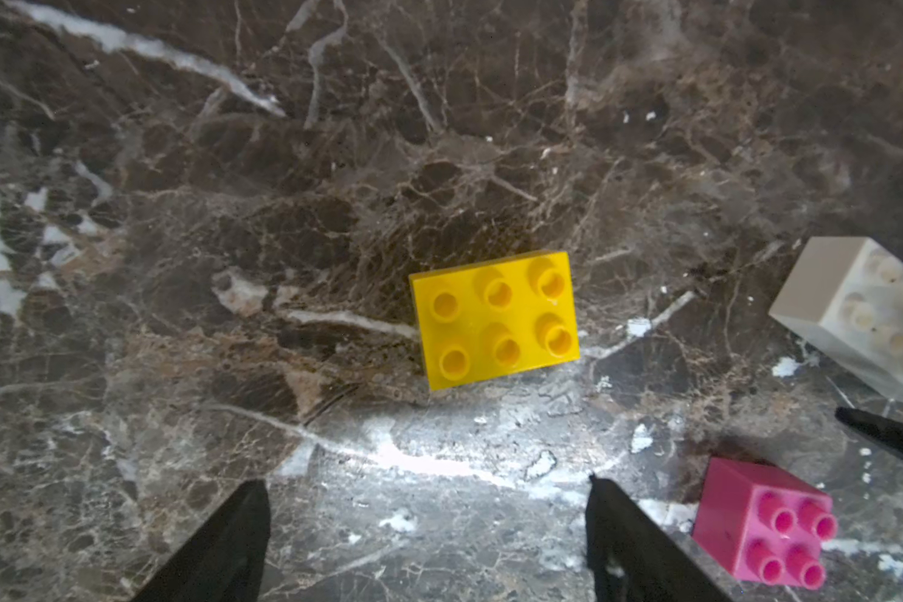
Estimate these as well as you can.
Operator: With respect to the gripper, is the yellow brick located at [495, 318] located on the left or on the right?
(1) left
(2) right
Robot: 2
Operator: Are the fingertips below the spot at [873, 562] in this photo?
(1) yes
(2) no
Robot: 2
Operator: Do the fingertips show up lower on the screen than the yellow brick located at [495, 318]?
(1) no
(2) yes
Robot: 2
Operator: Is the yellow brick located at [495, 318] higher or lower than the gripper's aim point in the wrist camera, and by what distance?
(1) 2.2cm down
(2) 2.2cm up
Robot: 2
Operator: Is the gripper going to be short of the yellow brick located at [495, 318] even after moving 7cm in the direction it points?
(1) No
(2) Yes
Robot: 1
